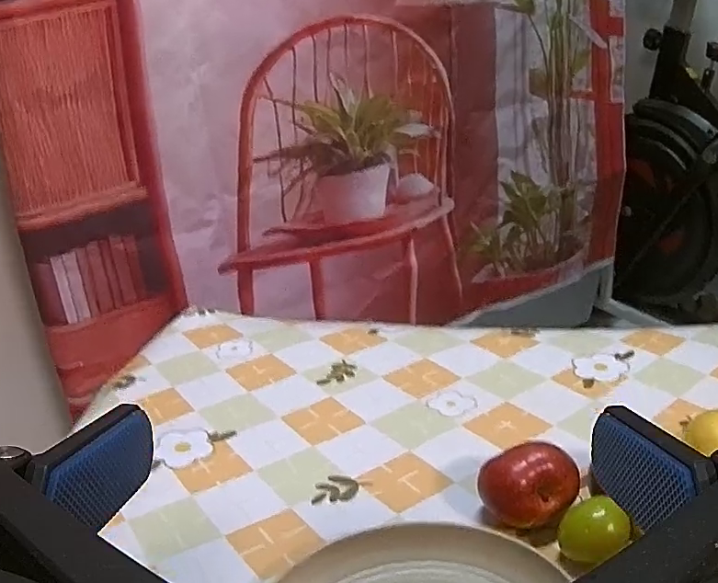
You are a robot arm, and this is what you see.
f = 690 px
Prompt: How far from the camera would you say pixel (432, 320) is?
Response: 131.2 cm

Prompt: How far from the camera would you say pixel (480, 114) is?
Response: 122.4 cm

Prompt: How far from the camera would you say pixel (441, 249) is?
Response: 127.1 cm

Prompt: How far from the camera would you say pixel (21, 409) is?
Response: 121.0 cm

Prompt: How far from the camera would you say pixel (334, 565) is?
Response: 41.8 cm

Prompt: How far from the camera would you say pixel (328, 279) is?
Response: 115.6 cm

